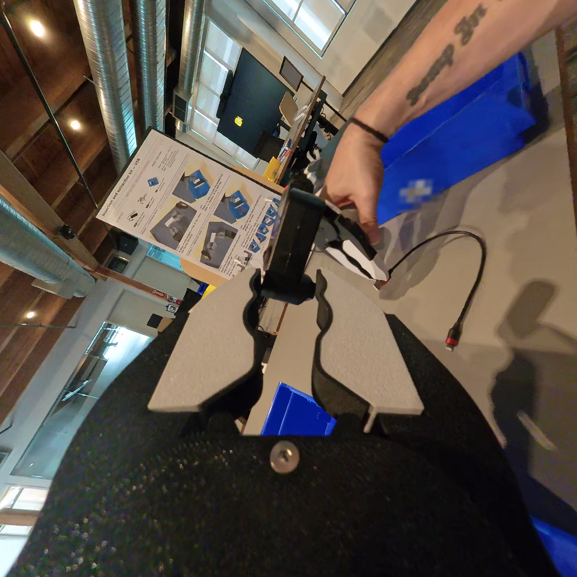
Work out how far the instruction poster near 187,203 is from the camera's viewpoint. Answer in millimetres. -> 652 millimetres
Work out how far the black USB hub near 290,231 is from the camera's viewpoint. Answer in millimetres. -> 124 millimetres
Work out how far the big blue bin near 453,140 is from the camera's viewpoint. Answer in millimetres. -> 321 millimetres
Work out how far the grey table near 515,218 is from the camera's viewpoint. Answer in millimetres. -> 283 millimetres
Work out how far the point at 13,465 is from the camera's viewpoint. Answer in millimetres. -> 4728 millimetres
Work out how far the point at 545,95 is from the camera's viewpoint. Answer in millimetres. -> 320 millimetres
